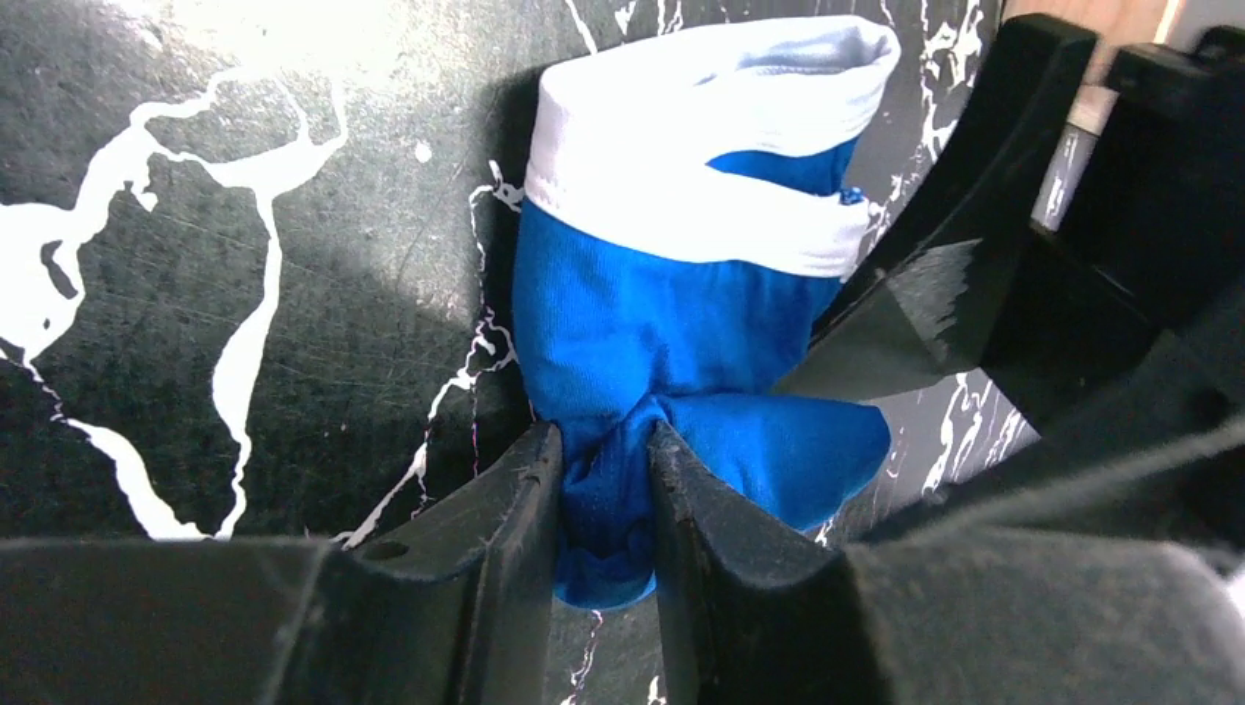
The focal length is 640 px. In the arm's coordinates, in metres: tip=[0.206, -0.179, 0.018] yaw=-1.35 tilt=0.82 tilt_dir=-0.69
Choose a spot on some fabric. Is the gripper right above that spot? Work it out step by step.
Fabric: at (605, 507)
Going straight down, the gripper lands at: (576, 419)
Gap right in the picture ≈ -0.012 m (measured parallel to the ground, though from here the point appears right of the landing spot)
Gap up in the picture ≈ -0.006 m
Picture right, in the arm's axes = (cos(yaw), sin(yaw)) = (cos(-1.35), sin(-1.35)) = (0.219, -0.976)
Picture up, in the arm's axes = (-sin(yaw), cos(yaw)) = (0.976, 0.219)
Move = gap right × picture right + gap up × picture up = -0.012 × (0.219, -0.976) + (-0.006) × (0.976, 0.219) = (-0.008, 0.010) m
Goal = tip + move = (0.206, -0.179) + (-0.008, 0.010) = (0.198, -0.169) m
Length of the move = √((-0.008)² + 0.010²) = 0.013 m
Lined up (within 0.02 m)? 0.013 < 0.02, so yes
